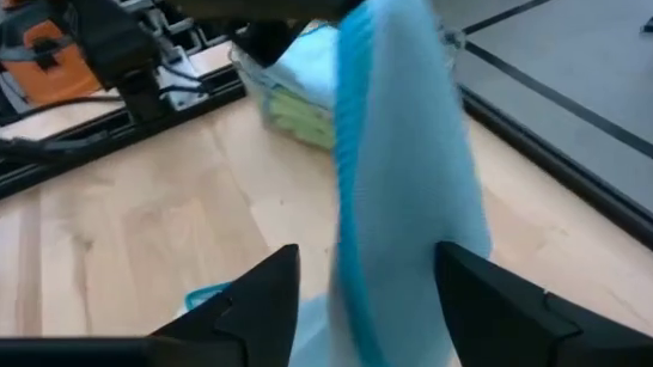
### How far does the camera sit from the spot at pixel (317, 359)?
~0.324 metres.

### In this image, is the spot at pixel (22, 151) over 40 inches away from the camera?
No.

